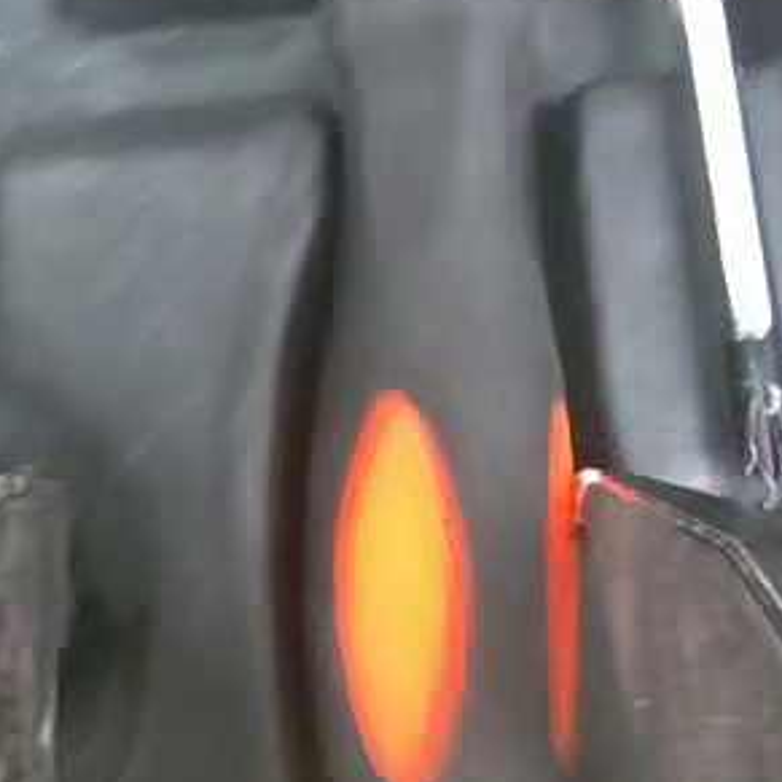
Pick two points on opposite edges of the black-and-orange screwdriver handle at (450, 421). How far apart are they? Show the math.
True size ~ 2.1 cm
Opposite edges: (319, 427), (564, 417)
Size in the image = sqrt((564 - 319)**2 + (427 - 417)**2) = 245 px
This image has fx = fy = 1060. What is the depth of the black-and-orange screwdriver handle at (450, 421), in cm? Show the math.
Depth = focal length * true size / size in the image = 1060 * 2.1 / 245 = 9.1 cm
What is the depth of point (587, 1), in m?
0.106
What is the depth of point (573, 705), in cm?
9.1
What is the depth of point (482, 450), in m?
0.088
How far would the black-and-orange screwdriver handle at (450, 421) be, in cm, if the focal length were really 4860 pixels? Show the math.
Depth = focal length * true size / size in the image = 4860 * 2.1 / 245 = 41.7 cm
